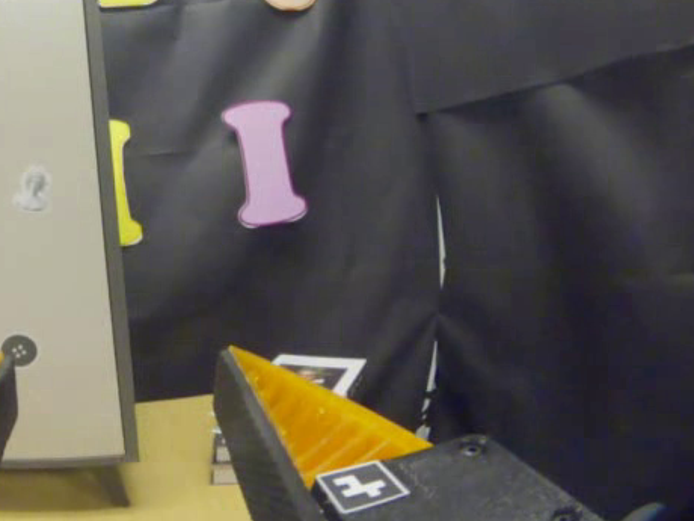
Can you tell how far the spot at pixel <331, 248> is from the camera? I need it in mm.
The range from the camera to the spot at pixel <331, 248> is 1139 mm.

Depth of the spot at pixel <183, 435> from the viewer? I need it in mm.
The estimated depth of the spot at pixel <183, 435> from the camera is 802 mm.

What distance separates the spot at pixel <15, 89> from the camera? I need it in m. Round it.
The distance between the lens and the spot at pixel <15, 89> is 0.26 m.

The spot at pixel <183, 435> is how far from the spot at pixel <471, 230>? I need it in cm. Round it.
The real-world distance between the spot at pixel <471, 230> and the spot at pixel <183, 435> is approximately 80 cm.

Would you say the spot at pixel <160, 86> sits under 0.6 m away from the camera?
No

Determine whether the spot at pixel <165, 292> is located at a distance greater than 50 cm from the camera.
Yes

